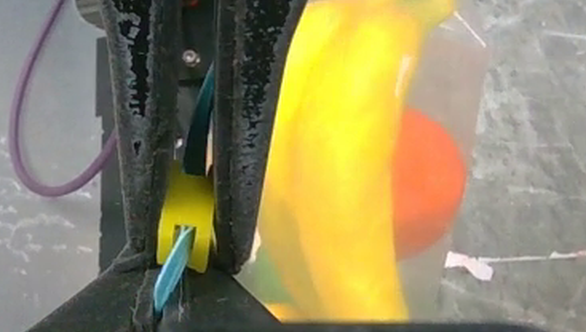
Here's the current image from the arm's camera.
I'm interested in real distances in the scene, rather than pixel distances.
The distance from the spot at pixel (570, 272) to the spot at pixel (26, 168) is 15 in.
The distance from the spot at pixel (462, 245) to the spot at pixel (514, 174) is 2 in.
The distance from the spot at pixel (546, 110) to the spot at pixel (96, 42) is 13 in.
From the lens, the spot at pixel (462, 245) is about 17 in away.
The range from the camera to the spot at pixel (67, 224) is 19 in.
